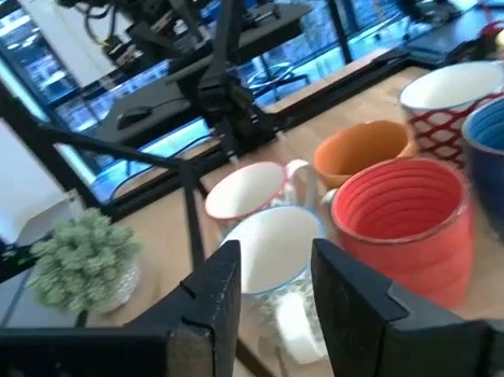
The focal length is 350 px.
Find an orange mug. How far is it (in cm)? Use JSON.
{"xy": [375, 141], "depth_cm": 33.8}
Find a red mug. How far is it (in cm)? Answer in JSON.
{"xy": [402, 211], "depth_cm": 28.1}
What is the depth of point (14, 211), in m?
3.114
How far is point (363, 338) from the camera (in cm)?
7.0
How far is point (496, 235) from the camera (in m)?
0.299
